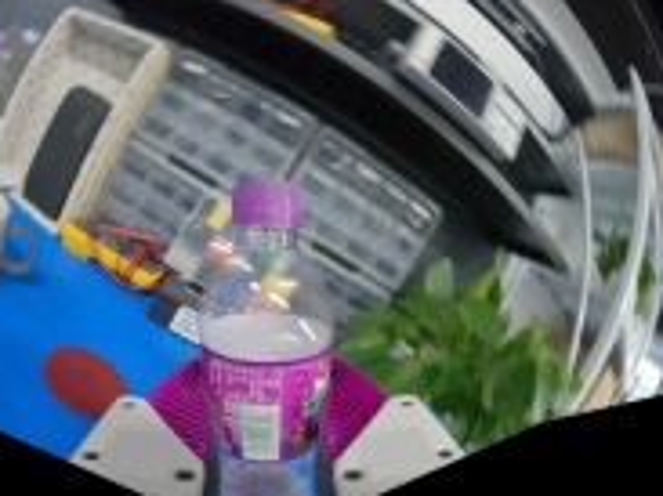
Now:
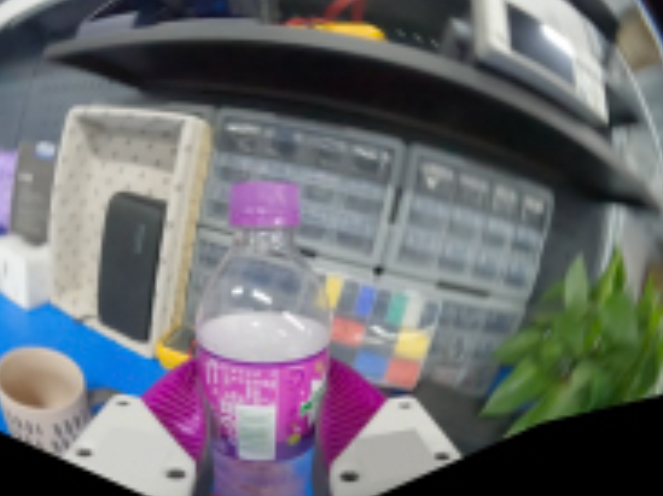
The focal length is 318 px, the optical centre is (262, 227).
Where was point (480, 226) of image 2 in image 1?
[363, 209]
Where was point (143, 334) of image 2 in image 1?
[55, 212]
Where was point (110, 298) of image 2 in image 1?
[37, 175]
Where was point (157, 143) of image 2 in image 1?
[123, 58]
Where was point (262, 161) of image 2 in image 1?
[200, 98]
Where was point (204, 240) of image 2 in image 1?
[131, 148]
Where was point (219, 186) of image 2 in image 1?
[158, 107]
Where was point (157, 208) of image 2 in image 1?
[104, 107]
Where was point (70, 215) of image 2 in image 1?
[29, 97]
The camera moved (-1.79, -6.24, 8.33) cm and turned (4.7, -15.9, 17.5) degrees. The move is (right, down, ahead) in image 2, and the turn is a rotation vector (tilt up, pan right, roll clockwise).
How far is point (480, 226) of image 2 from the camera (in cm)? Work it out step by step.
Match in image 1: (363, 209)
Lens distortion: too large to triangulate
Depth ~ 38.1 cm
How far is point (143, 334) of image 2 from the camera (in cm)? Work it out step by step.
Match in image 1: (55, 212)
Lens distortion: too large to triangulate
Depth ~ 43.2 cm
